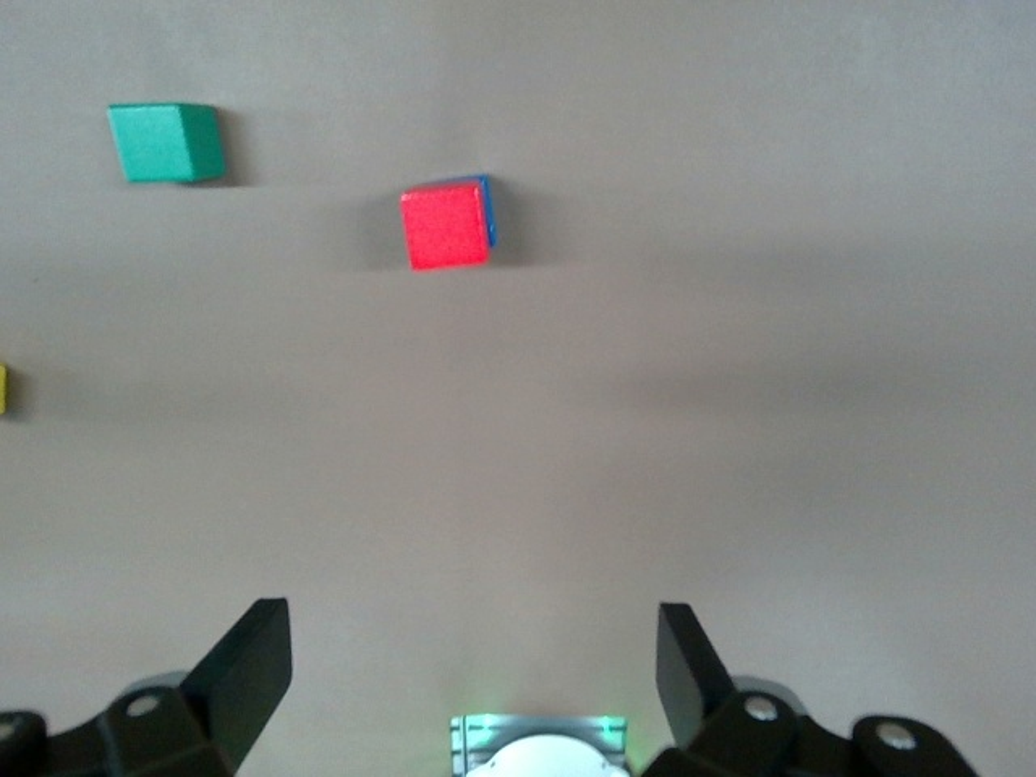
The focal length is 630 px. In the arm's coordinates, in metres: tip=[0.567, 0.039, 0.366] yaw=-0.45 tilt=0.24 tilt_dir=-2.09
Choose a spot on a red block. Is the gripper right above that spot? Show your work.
Red block: pixel (444, 214)
Going straight down, the gripper lands at: (511, 304)
Gap right in the image: about -0.040 m
Gap up in the image: about 0.078 m
Image right, in the arm's axes = (cos(yaw), sin(yaw)) = (cos(-0.45), sin(-0.45)) = (0.900, -0.435)
Image up, in the arm's axes = (-sin(yaw), cos(yaw)) = (0.435, 0.900)
Move = gap right * image right + gap up * image up = -0.040 * (0.900, -0.435) + 0.078 * (0.435, 0.900) = (-0.002, 0.088) m
Target = tip + move = (0.567, 0.039) + (-0.002, 0.088) = (0.565, 0.127) m
Length of the move = sqrt((-0.002)^2 + 0.088^2) = 0.088 m
Lined up (within 0.02 m)? 0.088 >= 0.02, so no
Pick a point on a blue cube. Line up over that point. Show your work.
Blue cube: pixel (167, 141)
Going straight down, the gripper lands at: (511, 304)
Gap right in the image: about -0.228 m
Gap up in the image: about 0.125 m
Image right, in the arm's axes = (cos(yaw), sin(yaw)) = (cos(-0.45), sin(-0.45)) = (0.900, -0.435)
Image up, in the arm's axes = (-sin(yaw), cos(yaw)) = (0.435, 0.900)
Move = gap right * image right + gap up * image up = -0.228 * (0.900, -0.435) + 0.125 * (0.435, 0.900) = (-0.151, 0.212) m
Target = tip + move = (0.567, 0.039) + (-0.151, 0.212) = (0.416, 0.251) m
Length of the move = sqrt((-0.151)^2 + 0.212^2) = 0.260 m
Lined up already (within 0.02 m)? 0.260 >= 0.02, so no
